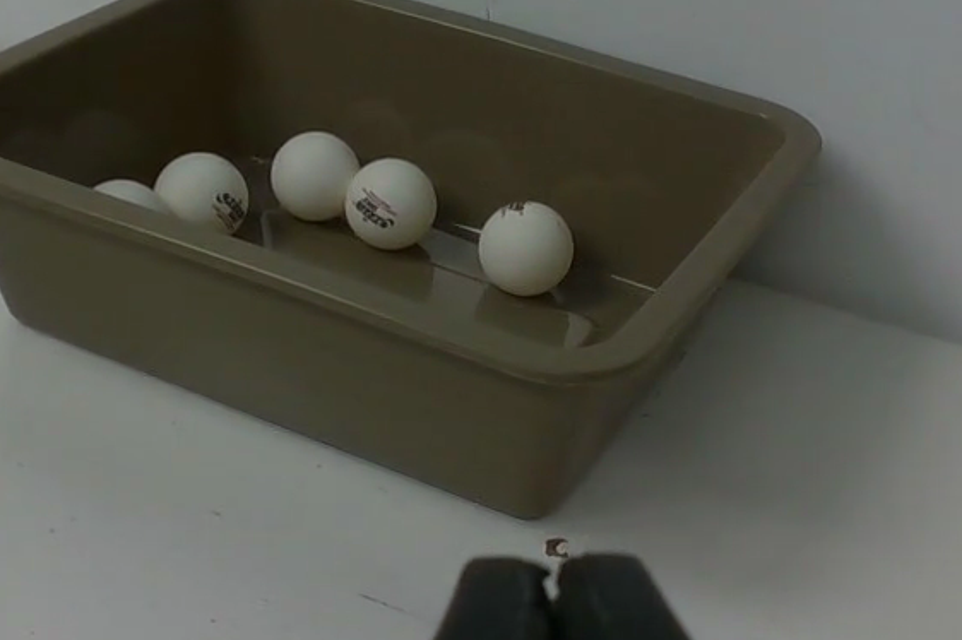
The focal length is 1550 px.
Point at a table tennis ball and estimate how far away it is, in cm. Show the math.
Pixel: (392, 189)
Opposite edges: (344, 203), (435, 203)
Span in the image = 435 - 344 = 91 px
Physical span ≈ 4.0 cm
Distance = focal length * physical span / span in the image = 1550 * 4.0 / 91 = 68.1 cm
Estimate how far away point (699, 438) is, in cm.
59.3
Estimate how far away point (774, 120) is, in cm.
62.5
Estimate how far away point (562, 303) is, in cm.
66.6
